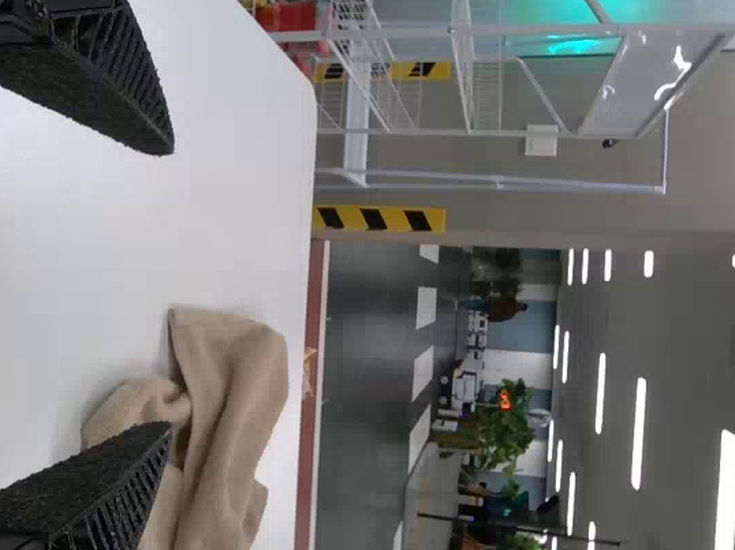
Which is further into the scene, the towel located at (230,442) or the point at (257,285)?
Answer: The point at (257,285)
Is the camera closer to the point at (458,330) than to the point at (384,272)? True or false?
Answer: False
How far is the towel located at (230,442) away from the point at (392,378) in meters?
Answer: Roughly 5.16 m
